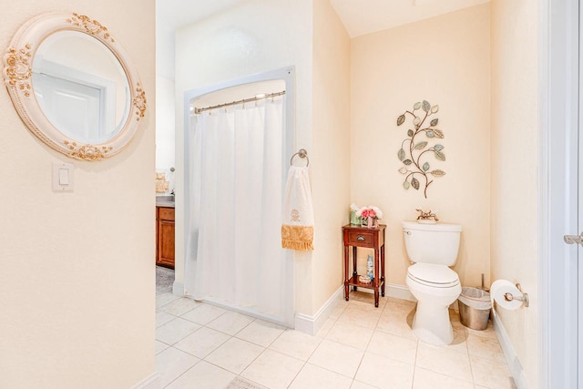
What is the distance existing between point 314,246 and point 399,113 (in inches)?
63.7

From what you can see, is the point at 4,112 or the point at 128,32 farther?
the point at 128,32

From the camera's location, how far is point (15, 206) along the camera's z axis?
94 cm

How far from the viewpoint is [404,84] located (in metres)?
2.66

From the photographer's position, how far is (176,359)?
1747 mm

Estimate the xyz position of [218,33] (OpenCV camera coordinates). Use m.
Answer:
(-0.69, -1.51, 2.52)

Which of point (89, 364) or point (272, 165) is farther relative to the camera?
point (272, 165)

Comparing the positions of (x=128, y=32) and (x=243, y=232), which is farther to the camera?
(x=243, y=232)

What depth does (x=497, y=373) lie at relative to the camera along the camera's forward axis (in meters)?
1.61

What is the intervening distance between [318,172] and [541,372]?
161 cm

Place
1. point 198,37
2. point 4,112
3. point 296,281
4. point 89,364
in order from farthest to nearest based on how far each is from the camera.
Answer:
point 198,37 > point 296,281 > point 89,364 > point 4,112

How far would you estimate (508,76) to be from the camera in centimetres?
176

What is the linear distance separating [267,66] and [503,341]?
266 centimetres

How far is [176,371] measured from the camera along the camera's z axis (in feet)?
5.37

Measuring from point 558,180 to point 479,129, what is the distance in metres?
1.47

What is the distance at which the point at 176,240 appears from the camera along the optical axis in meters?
2.79

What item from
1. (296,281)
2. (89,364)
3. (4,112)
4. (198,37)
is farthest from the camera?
(198,37)

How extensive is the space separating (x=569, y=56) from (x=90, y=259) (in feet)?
7.16

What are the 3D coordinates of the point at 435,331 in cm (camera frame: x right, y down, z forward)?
(105, 99, 194)

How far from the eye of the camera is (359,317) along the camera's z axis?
2.31 metres

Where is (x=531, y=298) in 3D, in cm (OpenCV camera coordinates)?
(118, 51, 132)

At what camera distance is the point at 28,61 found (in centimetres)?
94

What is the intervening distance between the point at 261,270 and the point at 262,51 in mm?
1839
